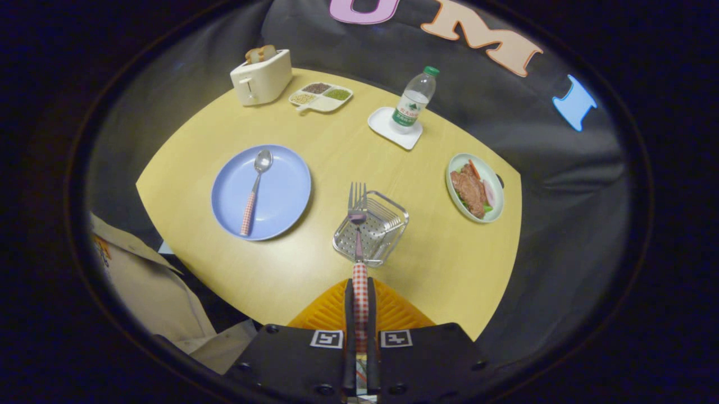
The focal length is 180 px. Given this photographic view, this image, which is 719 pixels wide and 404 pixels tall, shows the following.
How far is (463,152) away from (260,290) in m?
0.637

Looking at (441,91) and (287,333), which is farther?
(441,91)

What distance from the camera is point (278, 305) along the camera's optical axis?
0.880ft

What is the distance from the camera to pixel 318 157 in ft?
1.250

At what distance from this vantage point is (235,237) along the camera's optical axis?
29.6cm

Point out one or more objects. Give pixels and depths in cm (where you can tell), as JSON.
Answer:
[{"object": "white coaster", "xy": [387, 126], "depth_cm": 44.1}, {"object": "water bottle", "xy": [414, 101]}, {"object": "blue plate", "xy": [281, 190], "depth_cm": 33.5}, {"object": "toaster", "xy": [262, 77]}, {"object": "divided tray", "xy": [321, 96], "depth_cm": 42.7}, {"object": "worktop", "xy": [314, 269], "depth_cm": 30.5}]

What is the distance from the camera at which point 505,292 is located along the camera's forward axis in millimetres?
354

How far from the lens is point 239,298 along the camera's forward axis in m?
0.254

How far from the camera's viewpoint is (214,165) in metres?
0.334

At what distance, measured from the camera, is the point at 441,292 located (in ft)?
1.075

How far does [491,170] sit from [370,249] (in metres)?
0.412

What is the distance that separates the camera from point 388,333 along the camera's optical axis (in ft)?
0.215

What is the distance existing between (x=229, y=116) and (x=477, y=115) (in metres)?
0.806

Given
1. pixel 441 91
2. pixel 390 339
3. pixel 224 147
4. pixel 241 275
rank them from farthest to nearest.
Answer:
pixel 441 91, pixel 224 147, pixel 241 275, pixel 390 339

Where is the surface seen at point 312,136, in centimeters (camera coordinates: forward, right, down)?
(39.7, -12.4, -20.2)

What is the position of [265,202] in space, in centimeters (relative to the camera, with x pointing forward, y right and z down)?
(32.3, -19.1, -1.6)

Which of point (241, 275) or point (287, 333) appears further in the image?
point (241, 275)

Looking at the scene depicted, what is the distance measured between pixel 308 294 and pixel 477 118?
29.28 inches
